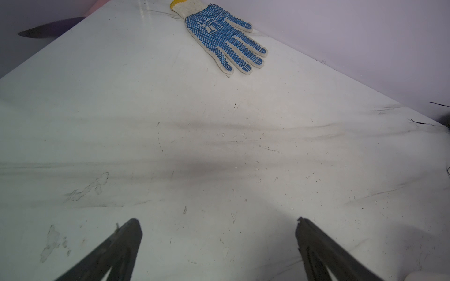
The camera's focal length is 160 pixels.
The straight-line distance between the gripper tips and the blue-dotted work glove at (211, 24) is 0.374 m.
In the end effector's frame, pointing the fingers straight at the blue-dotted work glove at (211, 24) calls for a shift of 0.022 m left and 0.140 m up.
